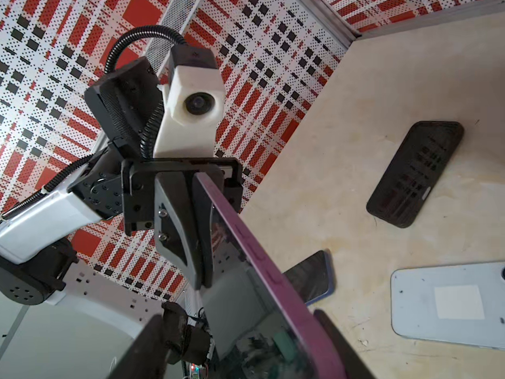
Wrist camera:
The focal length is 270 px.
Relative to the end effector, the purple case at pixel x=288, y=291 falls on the right.
